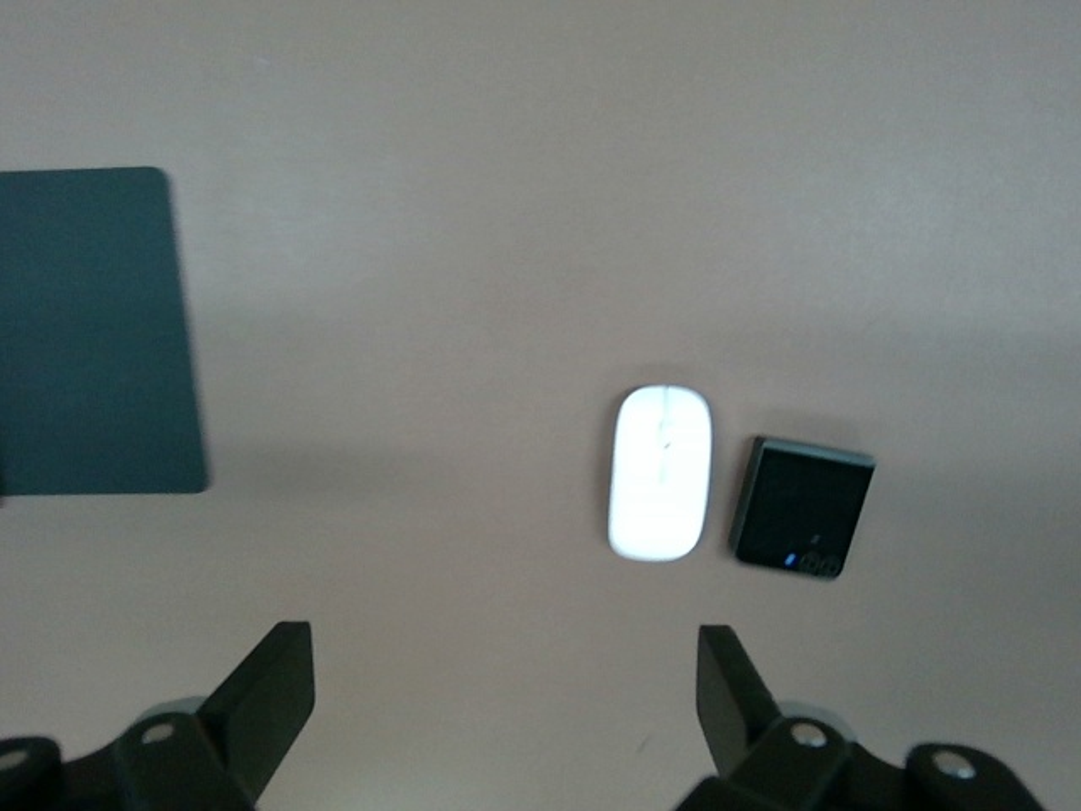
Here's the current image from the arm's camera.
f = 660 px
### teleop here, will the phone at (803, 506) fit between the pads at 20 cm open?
yep

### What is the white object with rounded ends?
It is a computer mouse.

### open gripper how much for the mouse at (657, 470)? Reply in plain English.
Width-wise, the mouse at (657, 470) comes in at 5.9 cm.

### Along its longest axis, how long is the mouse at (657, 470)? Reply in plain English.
Taking its longest dimension, the mouse at (657, 470) measures about 11.3 cm.

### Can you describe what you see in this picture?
A white computer mouse, a small dark device with a glossy top and a dark teal mat with rounded corners lie on a plain beige surface, with the two black fingers of my gripper at the bottom of the view.

